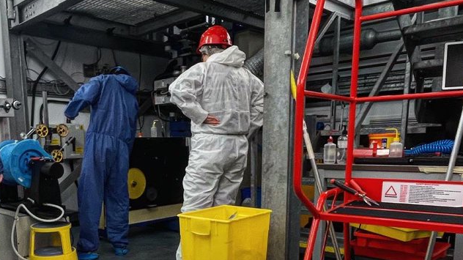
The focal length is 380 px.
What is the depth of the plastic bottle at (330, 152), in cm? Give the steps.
Edge pixels: (330, 136), (329, 164)
Physical span ≈ 16.4 cm
Span in pixels = √((330 − 329)² + (164 − 136)²) = 28 px
Depth = focal length × physical span / span in pixels = 380 × 16.4 / 28 = 222.6 cm
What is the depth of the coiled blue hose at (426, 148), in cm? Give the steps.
Edge pixels: (406, 149), (452, 147)
Physical span ≈ 28.8 cm
Span in pixels = √((452 − 406)² + (149 − 147)²) = 46 px
Depth = focal length × physical span / span in pixels = 380 × 28.8 / 46 = 237.9 cm
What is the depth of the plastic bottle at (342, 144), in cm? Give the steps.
Edge pixels: (342, 130), (341, 162)
Physical span ≈ 21.7 cm
Span in pixels = √((342 − 341)² + (162 − 130)²) = 32 px
Depth = focal length × physical span / span in pixels = 380 × 21.7 / 32 = 257.7 cm
